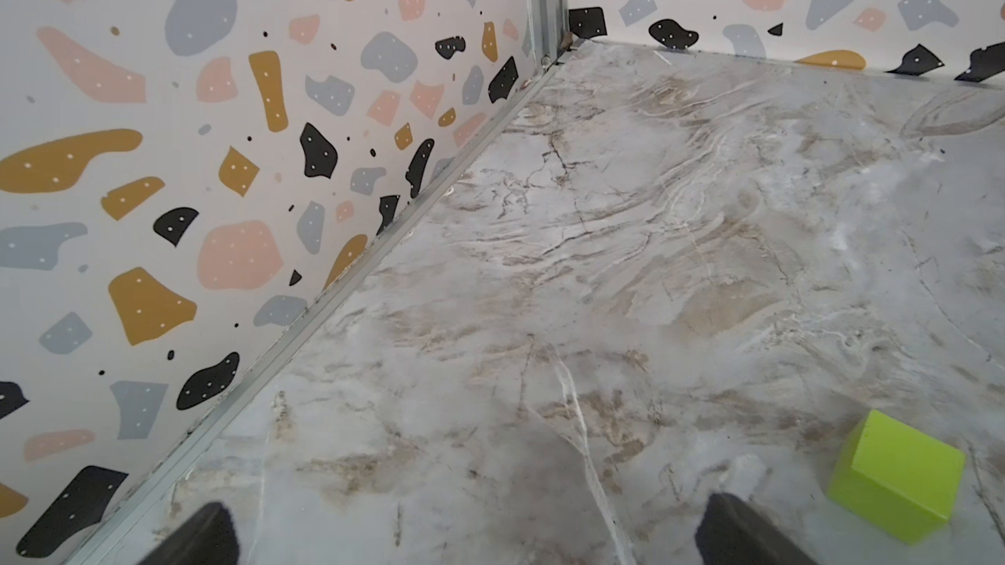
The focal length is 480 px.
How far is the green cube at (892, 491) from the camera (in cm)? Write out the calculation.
Real size ≈ 3.9 cm
Edge pixels: (876, 525), (921, 433)
Apparent size = √((921 - 876)² + (525 - 433)²) = 102 px
Depth = focal length · real size / apparent size = 480 · 3.9 / 102 = 18.4 cm
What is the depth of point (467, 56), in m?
0.48
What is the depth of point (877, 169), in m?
0.32
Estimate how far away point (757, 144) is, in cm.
35.8
